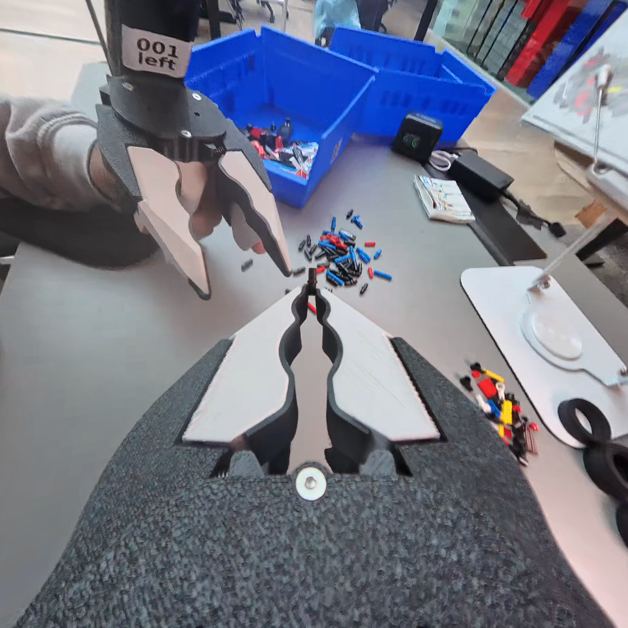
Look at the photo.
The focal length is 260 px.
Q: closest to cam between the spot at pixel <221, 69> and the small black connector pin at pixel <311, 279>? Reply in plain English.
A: Between the small black connector pin at pixel <311, 279> and the spot at pixel <221, 69>, the nearer to the camera turns out to be the small black connector pin at pixel <311, 279>.
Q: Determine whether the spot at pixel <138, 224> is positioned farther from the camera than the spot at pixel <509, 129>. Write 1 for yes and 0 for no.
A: 0
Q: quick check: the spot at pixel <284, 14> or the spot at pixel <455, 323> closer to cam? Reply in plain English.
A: In this photo, of the spot at pixel <284, 14> and the spot at pixel <455, 323>, the one closer to the camera is the spot at pixel <455, 323>.
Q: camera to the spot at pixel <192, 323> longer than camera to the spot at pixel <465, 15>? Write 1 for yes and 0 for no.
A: 0
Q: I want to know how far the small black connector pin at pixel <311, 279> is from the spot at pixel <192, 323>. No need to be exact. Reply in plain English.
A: Between the small black connector pin at pixel <311, 279> and the spot at pixel <192, 323>, the distance is 16 centimetres.
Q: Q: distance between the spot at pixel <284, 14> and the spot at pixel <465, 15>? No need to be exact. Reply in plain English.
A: In the real scene, the spot at pixel <284, 14> and the spot at pixel <465, 15> are separated by 432 centimetres, point to point.
